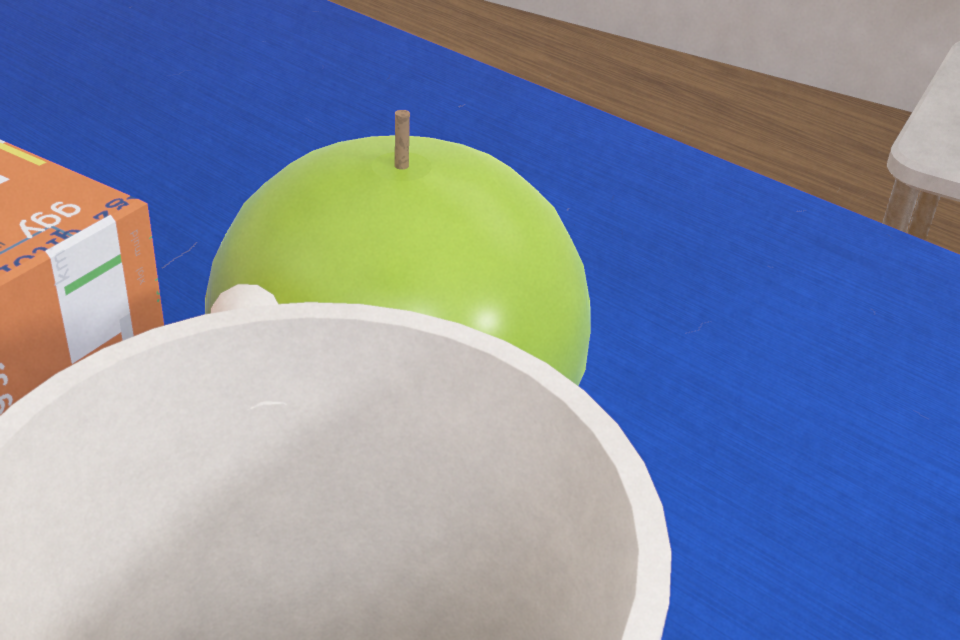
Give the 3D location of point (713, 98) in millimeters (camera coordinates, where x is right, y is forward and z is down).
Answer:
(485, 2410, -460)

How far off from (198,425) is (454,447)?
3.1 cm

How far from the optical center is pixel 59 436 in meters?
0.124

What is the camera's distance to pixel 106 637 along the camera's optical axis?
14.5cm

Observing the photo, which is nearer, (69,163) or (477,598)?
(477,598)

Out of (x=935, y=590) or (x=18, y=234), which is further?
(x=935, y=590)

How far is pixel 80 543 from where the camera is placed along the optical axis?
13.4 centimetres

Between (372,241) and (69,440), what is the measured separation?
74 millimetres

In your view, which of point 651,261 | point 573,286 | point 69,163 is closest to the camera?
point 573,286

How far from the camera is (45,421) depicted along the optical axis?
0.398 feet

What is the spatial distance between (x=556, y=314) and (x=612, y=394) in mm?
65

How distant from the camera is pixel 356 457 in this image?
0.149 metres

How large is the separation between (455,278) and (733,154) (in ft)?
6.917

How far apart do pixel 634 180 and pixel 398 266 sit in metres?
0.165

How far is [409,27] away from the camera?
8.614 feet

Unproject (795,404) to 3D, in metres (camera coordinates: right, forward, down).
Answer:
(0.071, 0.261, 0.019)

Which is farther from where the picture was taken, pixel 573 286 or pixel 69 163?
pixel 69 163

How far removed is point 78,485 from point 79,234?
42 mm

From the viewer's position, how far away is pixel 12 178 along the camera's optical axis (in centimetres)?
16.8

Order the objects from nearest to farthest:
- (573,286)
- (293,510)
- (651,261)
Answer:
(293,510), (573,286), (651,261)

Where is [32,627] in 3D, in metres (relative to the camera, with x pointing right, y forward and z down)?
(-0.049, 0.128, 0.034)

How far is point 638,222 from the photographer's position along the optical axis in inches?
12.61

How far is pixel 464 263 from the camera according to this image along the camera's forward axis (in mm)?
190
